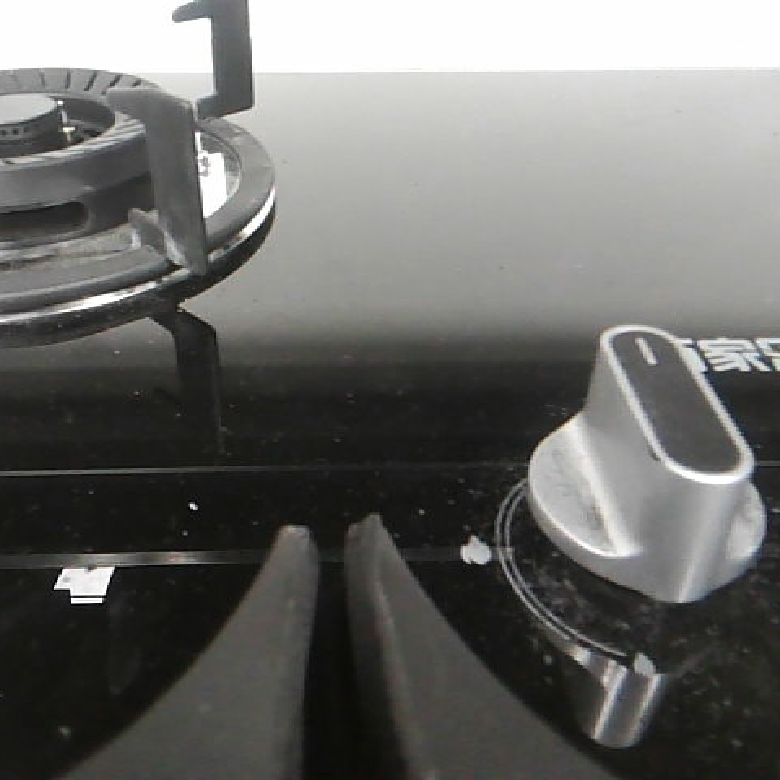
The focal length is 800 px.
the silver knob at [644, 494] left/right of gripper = right
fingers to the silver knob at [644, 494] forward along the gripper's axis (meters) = 0.02
